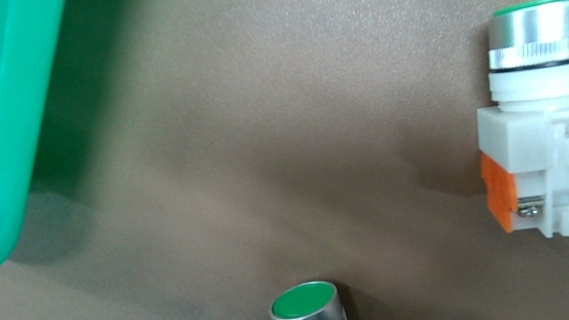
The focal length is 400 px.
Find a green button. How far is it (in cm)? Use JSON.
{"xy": [303, 299], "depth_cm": 15.2}
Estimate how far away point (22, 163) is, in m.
0.13
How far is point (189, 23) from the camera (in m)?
0.13
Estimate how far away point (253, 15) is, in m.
0.13
